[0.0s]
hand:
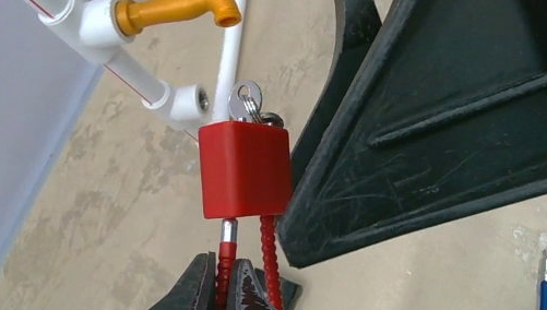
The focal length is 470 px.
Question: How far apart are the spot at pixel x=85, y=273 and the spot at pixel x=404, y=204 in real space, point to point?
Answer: 0.627 m or so.

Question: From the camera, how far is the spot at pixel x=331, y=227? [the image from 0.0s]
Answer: 0.120 m or so.

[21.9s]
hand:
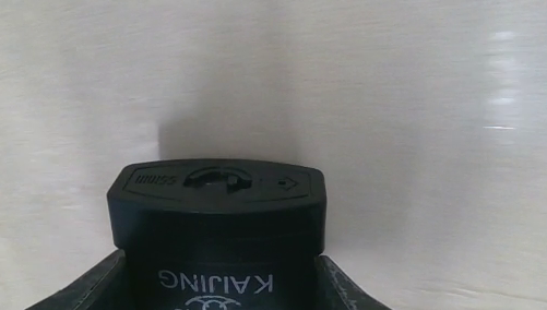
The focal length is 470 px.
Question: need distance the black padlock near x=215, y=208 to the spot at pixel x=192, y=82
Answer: Best guess: 0.044 m.

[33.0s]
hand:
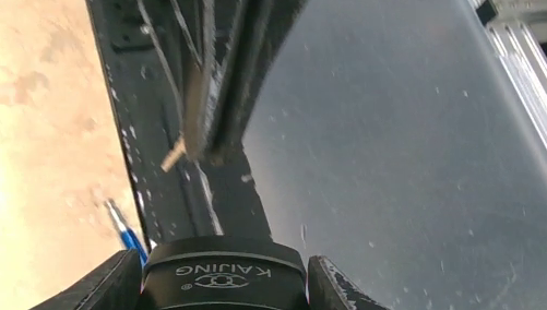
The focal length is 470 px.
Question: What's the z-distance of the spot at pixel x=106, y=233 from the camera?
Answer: Approximately 0.396 m.

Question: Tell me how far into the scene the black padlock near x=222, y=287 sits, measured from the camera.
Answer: Estimated at 0.131 m.

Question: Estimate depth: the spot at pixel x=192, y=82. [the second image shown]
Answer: Depth: 0.140 m.

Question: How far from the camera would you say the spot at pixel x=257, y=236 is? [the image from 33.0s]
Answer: 0.433 m.

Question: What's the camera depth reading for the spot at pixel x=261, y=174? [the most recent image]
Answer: It's about 0.462 m away.

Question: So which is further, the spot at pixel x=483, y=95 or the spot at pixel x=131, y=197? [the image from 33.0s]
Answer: The spot at pixel x=483, y=95, it's more distant.

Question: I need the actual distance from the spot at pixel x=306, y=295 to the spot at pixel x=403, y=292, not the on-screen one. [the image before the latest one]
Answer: ~0.050 m

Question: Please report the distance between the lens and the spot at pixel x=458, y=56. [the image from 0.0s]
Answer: The depth is 0.121 m.

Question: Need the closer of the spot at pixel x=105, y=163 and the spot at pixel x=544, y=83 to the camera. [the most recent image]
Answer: The spot at pixel x=105, y=163 is closer to the camera.

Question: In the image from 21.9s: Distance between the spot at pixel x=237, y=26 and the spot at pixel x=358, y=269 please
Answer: I get 0.089 m.

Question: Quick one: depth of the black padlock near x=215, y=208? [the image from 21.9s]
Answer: It's about 0.114 m away.

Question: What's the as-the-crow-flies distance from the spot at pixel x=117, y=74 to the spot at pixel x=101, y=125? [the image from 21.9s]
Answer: I'd say 0.018 m.

